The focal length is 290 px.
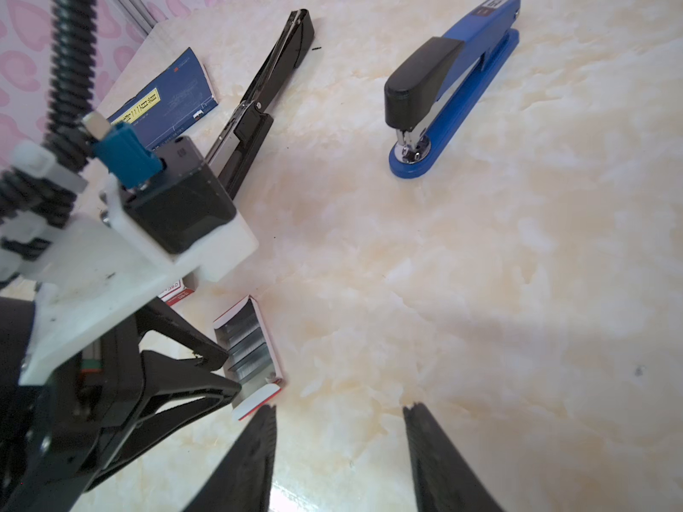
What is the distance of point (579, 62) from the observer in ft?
0.717

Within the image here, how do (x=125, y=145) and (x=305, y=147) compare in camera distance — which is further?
(x=305, y=147)

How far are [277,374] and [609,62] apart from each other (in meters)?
0.321

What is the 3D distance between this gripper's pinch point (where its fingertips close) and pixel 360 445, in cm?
9.8

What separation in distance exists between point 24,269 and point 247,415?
0.515 ft

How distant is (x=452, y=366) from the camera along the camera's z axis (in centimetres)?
17.1

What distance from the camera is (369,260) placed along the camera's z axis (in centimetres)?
21.8

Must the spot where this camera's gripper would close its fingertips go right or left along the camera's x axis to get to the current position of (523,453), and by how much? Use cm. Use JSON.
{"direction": "right", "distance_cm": 9.4}

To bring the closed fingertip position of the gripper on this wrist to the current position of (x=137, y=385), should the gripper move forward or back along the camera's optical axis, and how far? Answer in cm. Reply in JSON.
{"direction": "forward", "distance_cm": 1.9}

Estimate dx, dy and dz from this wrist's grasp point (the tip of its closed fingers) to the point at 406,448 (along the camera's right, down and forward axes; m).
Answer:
(0.039, 0.052, 0.070)

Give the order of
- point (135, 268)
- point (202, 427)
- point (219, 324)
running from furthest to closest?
point (219, 324) > point (202, 427) > point (135, 268)

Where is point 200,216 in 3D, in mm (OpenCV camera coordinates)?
(-53, -14, 108)

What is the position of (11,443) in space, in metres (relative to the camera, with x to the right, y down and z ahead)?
(-0.116, 0.062, 0.099)

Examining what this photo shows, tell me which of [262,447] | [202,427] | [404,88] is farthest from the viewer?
[202,427]

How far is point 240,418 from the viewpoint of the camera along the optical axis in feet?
0.676

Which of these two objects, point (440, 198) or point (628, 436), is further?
point (440, 198)

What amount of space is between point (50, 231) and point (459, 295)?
196mm

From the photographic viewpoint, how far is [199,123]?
15.25 inches

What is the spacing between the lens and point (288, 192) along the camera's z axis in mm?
277

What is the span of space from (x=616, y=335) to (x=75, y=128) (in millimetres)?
243

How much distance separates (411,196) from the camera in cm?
22.6

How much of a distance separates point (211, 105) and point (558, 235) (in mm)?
414

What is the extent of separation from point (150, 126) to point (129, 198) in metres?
0.408

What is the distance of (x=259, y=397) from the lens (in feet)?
0.679

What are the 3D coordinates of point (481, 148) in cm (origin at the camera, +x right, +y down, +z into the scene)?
(10.8, -7.7, 22.1)

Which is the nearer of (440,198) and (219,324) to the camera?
(440,198)

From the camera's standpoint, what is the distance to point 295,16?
34.1 cm
